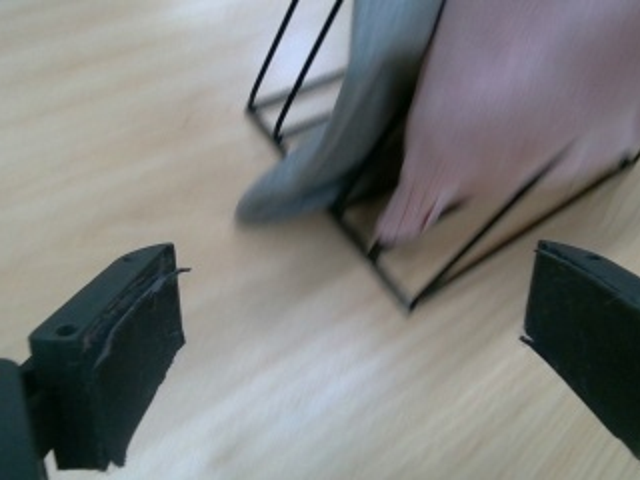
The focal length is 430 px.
Operator: How much farther than the pink hat near (547,103) is the rack near (445,271) from the camera?
Robot: 3.6 inches
Operator: How much farther than the point at (405,181) is the point at (13,203) from the camera?
Robot: 1.5 inches
Operator: How much farther than the point at (453,159) is the point at (367,251) from the camera?
Robot: 2.6 inches
Operator: How much farther than the point at (505,163) is the point at (69,249) from the camera?
Robot: 2.1 inches
Operator: What's the range from the camera to the point at (481,151)?
Robot: 5.9 inches
